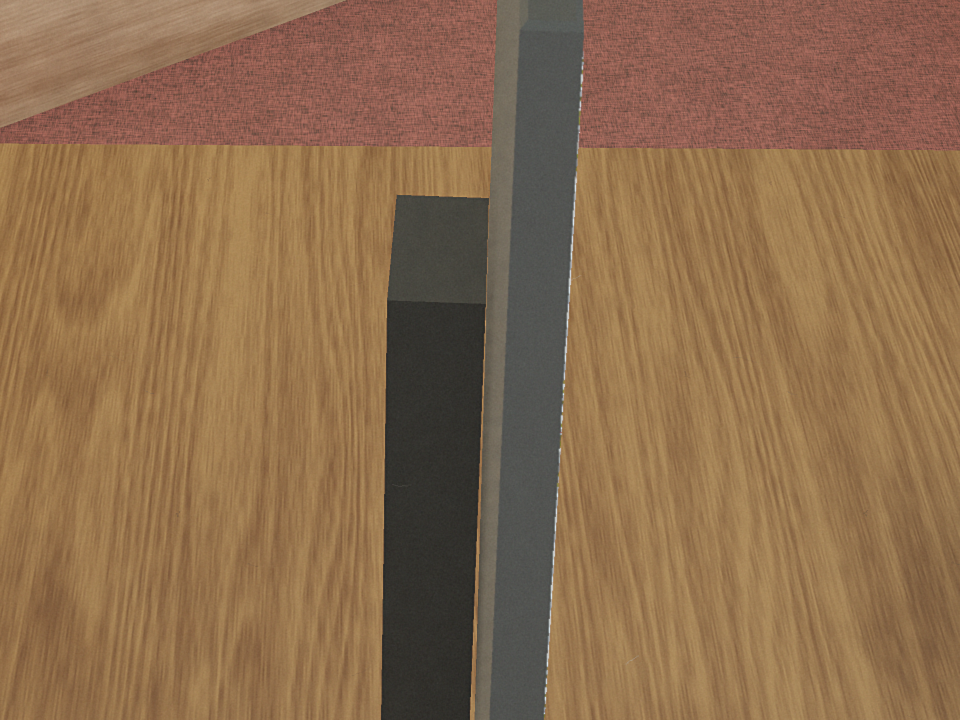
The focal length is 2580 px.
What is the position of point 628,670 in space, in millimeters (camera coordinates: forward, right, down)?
(969, 56, 117)

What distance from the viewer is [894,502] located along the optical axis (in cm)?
106.6

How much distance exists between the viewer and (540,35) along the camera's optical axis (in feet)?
1.045

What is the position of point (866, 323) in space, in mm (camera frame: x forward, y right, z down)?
(1185, 178, -17)

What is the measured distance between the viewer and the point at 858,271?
1.224 meters

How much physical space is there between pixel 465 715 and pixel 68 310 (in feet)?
1.637

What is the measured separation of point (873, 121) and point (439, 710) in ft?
8.837

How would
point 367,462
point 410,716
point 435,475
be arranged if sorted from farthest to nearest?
1. point 367,462
2. point 410,716
3. point 435,475

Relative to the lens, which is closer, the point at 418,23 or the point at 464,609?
the point at 464,609

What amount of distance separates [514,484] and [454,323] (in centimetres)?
30.1

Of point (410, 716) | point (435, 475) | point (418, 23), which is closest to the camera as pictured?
point (435, 475)

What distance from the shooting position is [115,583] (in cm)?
100.4

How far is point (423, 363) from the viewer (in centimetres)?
66.1

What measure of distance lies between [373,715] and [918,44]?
272.7cm

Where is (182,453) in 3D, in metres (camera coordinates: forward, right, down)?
(1.080, -0.125, 0.039)

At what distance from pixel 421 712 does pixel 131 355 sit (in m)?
0.452

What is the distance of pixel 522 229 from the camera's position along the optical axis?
0.333m

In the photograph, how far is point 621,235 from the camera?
124.6 cm

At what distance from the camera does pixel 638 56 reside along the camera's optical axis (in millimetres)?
3474

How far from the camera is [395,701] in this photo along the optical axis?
722 millimetres

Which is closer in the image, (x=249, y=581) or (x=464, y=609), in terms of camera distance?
(x=464, y=609)

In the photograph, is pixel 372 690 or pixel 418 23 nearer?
pixel 372 690

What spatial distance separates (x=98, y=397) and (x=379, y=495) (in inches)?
5.53
